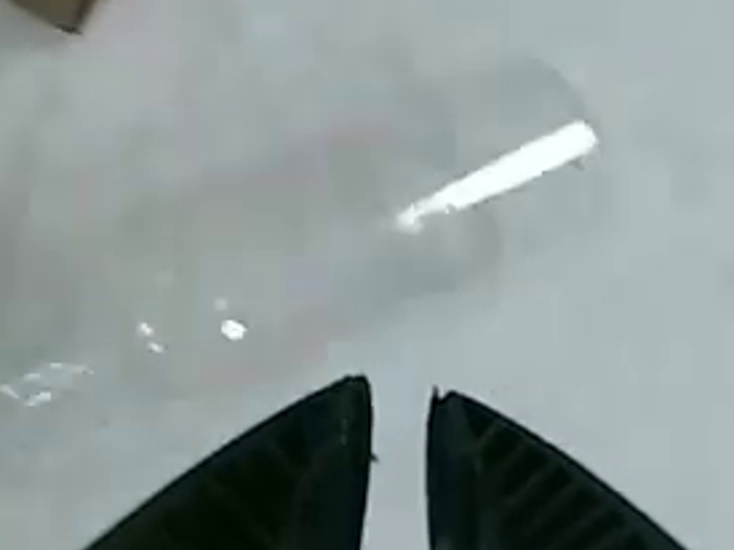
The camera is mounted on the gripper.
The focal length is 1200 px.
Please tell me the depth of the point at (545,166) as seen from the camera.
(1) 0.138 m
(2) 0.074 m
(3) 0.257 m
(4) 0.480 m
(3)
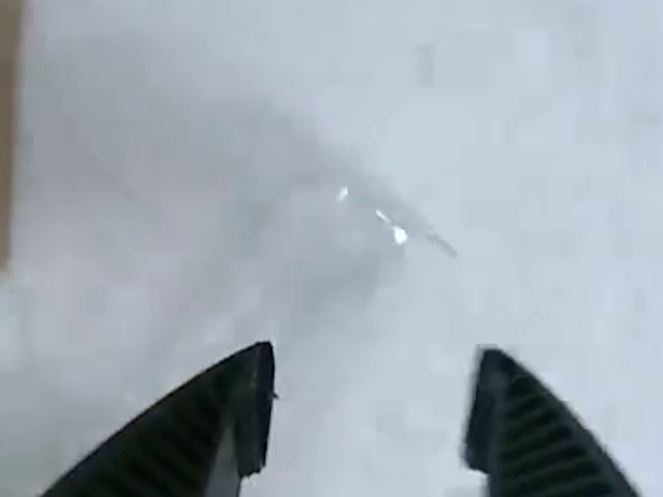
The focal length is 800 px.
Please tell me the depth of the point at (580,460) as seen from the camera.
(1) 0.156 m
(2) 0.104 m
(2)
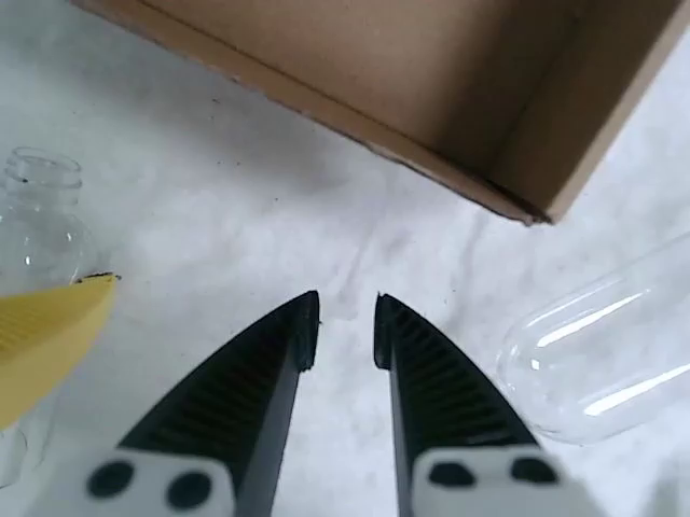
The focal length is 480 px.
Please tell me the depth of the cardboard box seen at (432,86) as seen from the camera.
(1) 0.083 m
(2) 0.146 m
(2)
